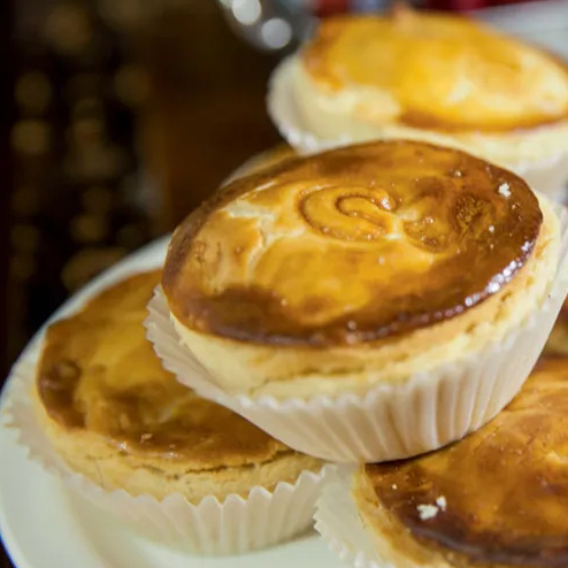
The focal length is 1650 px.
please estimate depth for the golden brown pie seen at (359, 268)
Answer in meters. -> 0.279
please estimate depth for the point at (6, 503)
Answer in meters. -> 0.311
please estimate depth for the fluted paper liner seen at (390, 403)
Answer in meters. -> 0.274
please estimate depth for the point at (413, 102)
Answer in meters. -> 0.346
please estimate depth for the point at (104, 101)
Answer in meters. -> 0.502
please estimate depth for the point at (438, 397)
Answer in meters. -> 0.278
